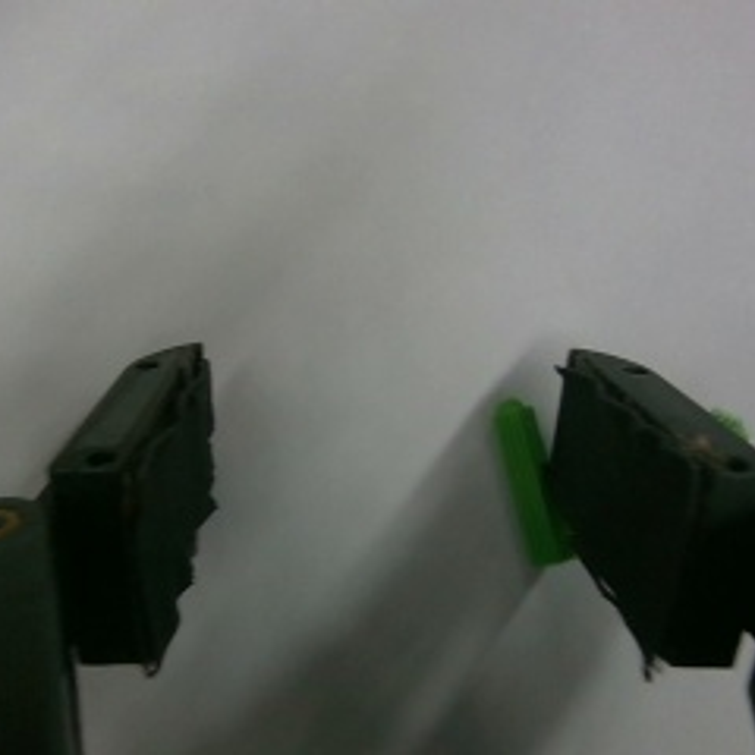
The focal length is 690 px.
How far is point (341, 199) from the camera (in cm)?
11.7
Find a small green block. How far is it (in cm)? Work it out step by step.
Location: (517, 423)
Endpoints: (510, 399), (552, 561)
Size in pixels = sqrt((552 - 510)^2 + (561 - 399)^2) = 167 px
Real size: about 2.5 cm
Depth = focal length * real size / size in pixels = 690 * 2.5 / 167 = 10.3 cm
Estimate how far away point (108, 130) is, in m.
0.119
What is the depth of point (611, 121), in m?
0.120
